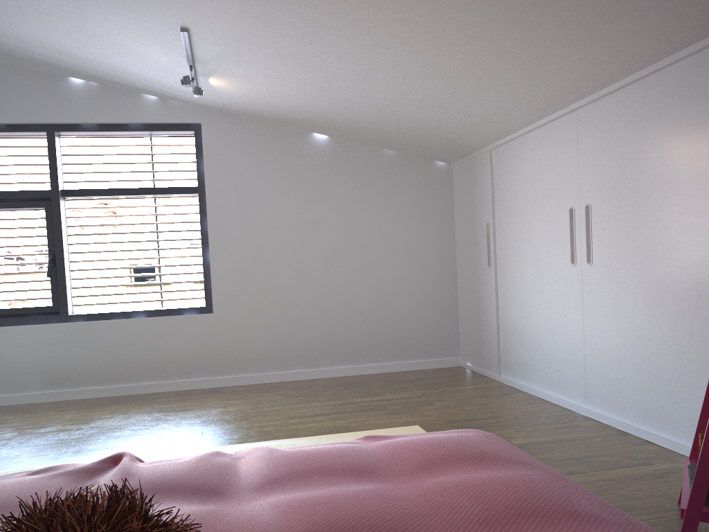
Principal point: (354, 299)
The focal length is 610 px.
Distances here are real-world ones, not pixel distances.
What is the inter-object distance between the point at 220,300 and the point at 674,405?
3.37 meters

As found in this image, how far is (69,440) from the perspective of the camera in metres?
3.53

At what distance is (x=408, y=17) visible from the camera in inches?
108

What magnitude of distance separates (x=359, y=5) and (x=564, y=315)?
212 centimetres

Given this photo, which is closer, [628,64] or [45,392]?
[628,64]

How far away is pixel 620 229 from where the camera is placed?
3.13 metres

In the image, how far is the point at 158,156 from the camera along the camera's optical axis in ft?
16.4

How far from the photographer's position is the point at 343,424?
3.57 m

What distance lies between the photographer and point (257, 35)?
3.24 m

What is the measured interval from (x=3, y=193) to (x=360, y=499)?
4.63m

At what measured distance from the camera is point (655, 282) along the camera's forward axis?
9.51ft

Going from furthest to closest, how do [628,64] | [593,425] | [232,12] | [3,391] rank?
[3,391]
[593,425]
[232,12]
[628,64]

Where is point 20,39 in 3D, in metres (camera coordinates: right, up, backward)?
(-2.17, 1.69, -3.98)

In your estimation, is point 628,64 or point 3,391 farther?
point 3,391

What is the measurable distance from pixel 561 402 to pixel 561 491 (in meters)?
2.68

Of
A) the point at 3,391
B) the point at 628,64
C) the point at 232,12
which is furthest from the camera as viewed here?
the point at 3,391

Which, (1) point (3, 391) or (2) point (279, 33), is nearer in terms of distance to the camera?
(2) point (279, 33)

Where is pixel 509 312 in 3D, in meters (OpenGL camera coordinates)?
(1.12, -0.09, -4.45)

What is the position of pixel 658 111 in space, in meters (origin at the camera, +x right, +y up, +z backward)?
(1.39, 0.86, -2.81)

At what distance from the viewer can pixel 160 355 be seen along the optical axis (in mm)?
4891

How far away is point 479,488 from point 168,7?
114 inches

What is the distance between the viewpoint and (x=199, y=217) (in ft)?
16.3

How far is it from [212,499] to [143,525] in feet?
3.03
